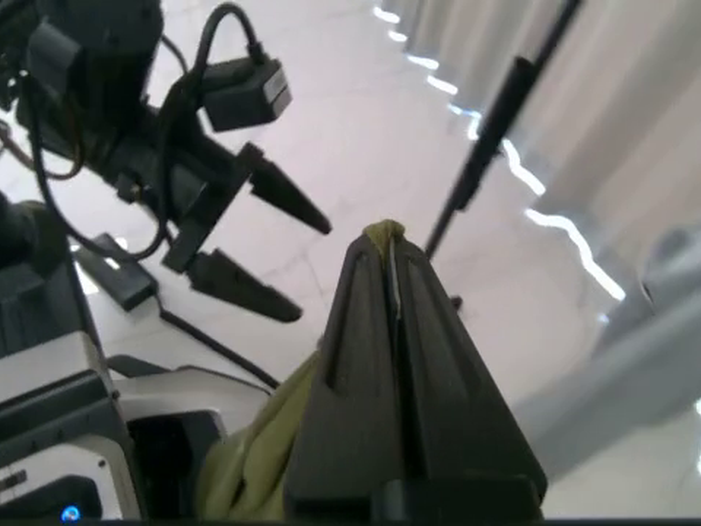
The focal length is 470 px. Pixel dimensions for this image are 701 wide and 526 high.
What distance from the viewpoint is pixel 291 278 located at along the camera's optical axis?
1.280 meters

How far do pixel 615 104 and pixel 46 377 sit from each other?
1.438 m

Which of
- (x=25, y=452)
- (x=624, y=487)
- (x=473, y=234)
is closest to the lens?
(x=25, y=452)

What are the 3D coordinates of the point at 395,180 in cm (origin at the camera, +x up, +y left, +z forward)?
(27.1, -14.5, 157.1)

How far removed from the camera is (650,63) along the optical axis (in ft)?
3.945

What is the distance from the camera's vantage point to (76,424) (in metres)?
0.504

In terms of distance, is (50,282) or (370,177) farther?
(370,177)

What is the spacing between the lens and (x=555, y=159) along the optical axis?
5.254 ft

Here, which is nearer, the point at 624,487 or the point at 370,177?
the point at 624,487

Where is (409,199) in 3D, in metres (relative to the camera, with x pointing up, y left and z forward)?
(0.204, -0.188, 1.533)

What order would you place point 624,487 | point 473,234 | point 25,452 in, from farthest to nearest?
point 473,234 → point 624,487 → point 25,452

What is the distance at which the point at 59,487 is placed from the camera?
462mm

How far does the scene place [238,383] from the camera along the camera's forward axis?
32.80 inches

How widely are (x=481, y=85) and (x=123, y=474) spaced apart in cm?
168.5

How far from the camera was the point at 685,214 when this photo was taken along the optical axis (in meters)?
1.242

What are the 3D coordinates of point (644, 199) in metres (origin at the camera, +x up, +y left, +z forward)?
(0.180, -0.831, 1.351)

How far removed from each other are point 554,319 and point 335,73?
1195 millimetres

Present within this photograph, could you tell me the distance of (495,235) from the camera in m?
1.512

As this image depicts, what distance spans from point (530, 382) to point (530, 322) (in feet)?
0.600

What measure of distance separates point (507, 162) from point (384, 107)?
1.611 ft

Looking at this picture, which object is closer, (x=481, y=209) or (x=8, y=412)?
(x=8, y=412)

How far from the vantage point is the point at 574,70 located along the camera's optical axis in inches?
56.56

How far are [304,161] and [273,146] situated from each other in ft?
0.375
